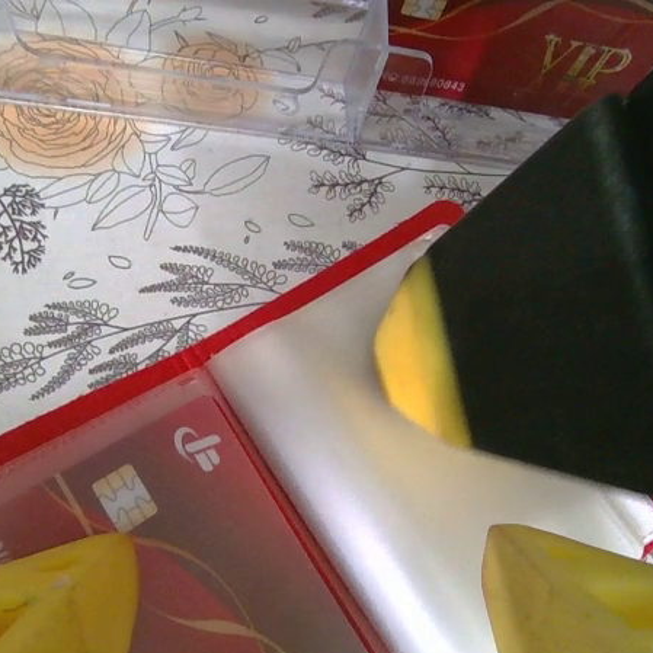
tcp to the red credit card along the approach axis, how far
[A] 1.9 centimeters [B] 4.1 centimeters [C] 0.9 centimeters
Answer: [C] 0.9 centimeters
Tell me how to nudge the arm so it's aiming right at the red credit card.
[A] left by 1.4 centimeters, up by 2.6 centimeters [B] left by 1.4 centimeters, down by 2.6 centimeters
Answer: [B] left by 1.4 centimeters, down by 2.6 centimeters
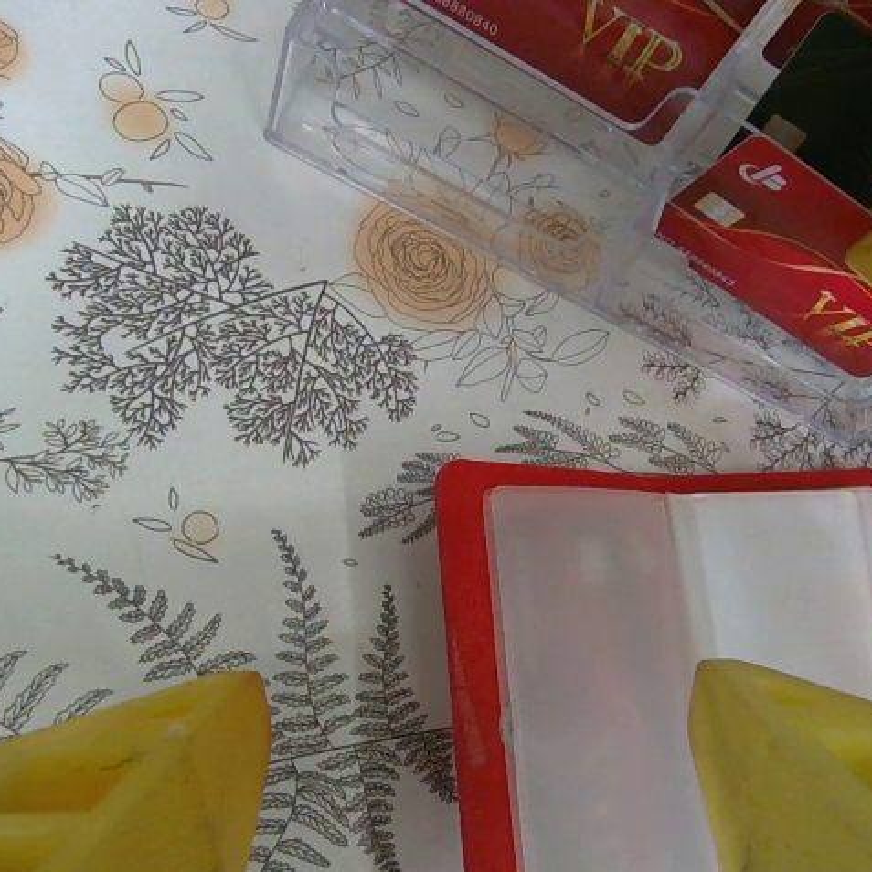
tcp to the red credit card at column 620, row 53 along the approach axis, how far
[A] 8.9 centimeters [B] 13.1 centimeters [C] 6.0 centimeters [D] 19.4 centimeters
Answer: [B] 13.1 centimeters
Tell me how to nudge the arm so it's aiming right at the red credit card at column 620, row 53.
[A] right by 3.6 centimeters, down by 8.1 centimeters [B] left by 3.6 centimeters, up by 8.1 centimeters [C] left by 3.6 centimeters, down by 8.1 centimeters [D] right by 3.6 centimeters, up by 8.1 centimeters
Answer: [D] right by 3.6 centimeters, up by 8.1 centimeters
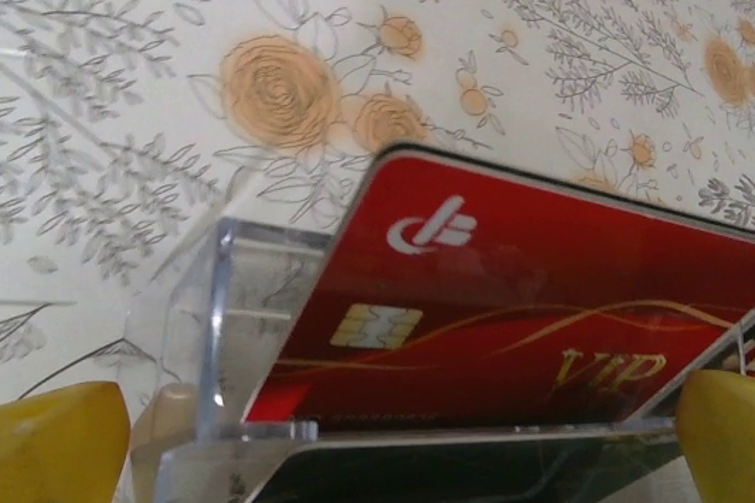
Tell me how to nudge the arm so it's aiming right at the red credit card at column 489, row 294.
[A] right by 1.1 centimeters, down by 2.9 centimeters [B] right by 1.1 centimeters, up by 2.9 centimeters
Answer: [B] right by 1.1 centimeters, up by 2.9 centimeters
